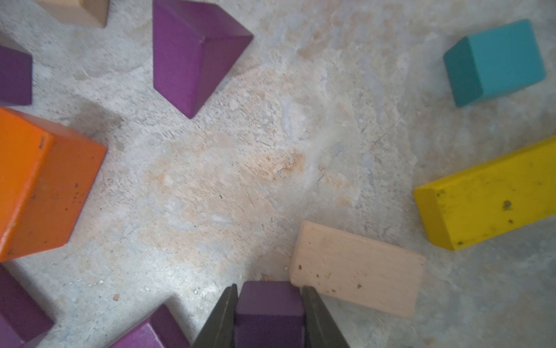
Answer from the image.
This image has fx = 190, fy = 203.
[request] A guess about which side of the orange block near x=51, y=160 the purple brick near x=201, y=40 is on turned out incorrect. Which side was guessed, left or right?
[reply] left
[request] Looking at this photo directly, which side of the picture is the orange block near x=51, y=160 on, right or left?
[reply] left
[request] Taking the top-left corner as the origin, which would have the maximum y pixel coordinate, the purple brick near x=201, y=40 or the orange block near x=51, y=160?
[reply] the orange block
